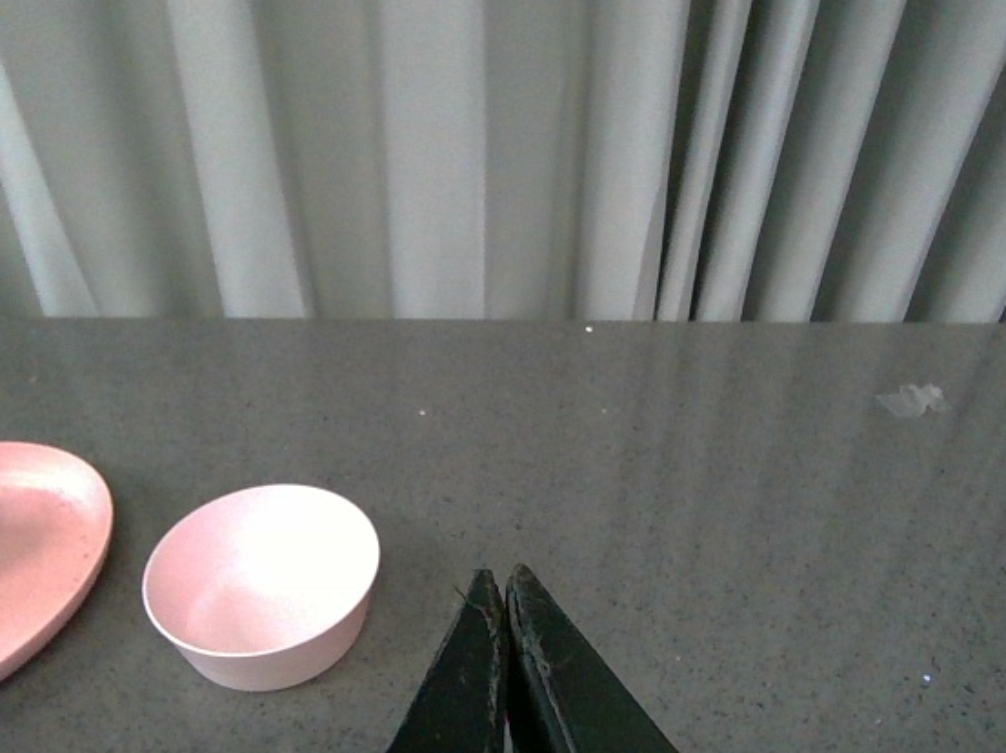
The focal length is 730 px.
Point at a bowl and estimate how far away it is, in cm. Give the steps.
Position in the image: (255, 588)
Edge pixels: (188, 661), (349, 500)
Size in pixels = √((349 - 188)² + (661 - 500)²) = 228 px
Physical size ≈ 12.1 cm
Distance = focal length · physical size / size in pixels = 730 · 12.1 / 228 = 38.7 cm
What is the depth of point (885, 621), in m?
0.40
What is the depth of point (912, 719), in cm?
34.7
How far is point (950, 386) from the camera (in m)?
0.61
